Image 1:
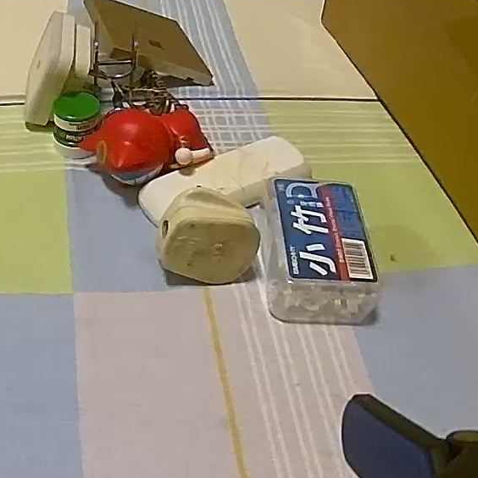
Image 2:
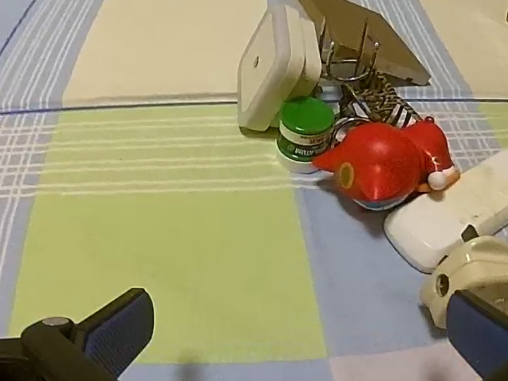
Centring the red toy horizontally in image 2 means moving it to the left.
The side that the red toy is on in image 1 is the left.
